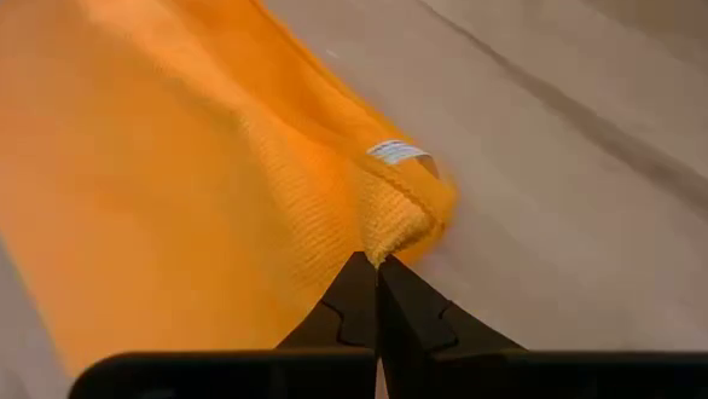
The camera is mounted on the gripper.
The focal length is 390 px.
Hey, which is nearer the camera, point (96,87) or point (337,313)? point (337,313)
